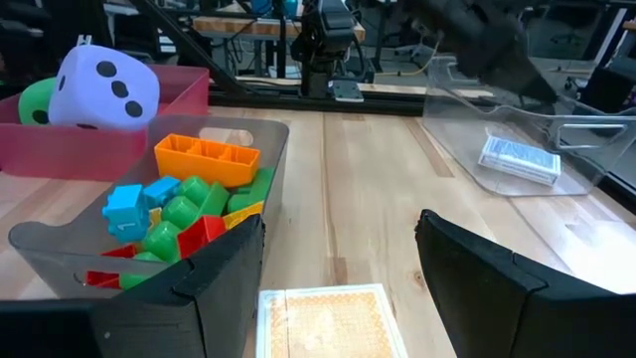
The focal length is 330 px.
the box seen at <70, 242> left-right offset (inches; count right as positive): -7
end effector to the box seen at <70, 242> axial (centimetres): 9
